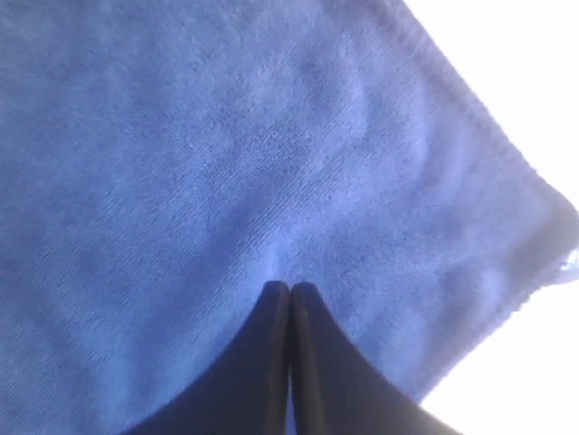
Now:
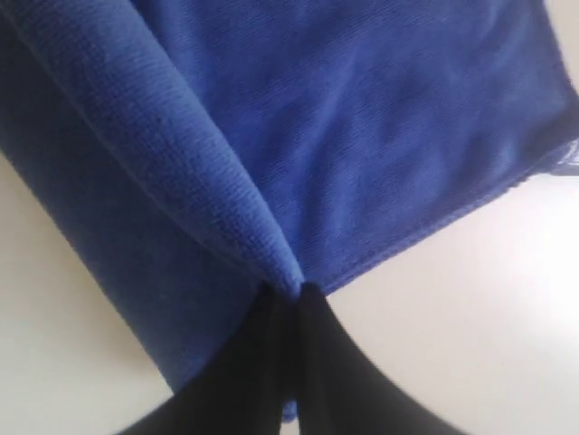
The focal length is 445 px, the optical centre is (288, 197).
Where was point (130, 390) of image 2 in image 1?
out of view
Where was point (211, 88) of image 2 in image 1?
out of view
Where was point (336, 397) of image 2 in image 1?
on the gripper
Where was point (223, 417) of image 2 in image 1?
on the gripper
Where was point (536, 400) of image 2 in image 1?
out of view
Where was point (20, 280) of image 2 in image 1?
out of view
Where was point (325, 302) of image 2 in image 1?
on the gripper
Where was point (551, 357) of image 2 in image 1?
out of view
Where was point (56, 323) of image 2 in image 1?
out of view
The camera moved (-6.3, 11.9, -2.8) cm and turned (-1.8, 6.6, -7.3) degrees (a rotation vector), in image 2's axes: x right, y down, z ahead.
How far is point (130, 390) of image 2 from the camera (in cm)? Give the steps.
In image 1: out of view, so can't triangulate
Estimated depth ≈ 18.2 cm
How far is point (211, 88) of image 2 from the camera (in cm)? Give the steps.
In image 1: out of view, so can't triangulate
Estimated depth ≈ 16.5 cm
